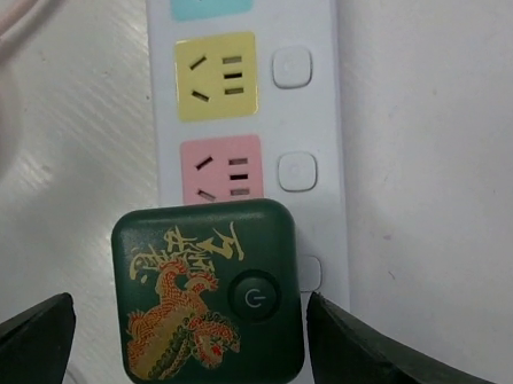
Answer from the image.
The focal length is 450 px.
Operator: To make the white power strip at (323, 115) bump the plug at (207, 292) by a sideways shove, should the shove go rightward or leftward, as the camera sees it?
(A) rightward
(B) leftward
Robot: (B)
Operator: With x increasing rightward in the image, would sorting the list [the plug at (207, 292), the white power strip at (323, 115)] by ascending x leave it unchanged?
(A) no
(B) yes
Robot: (B)
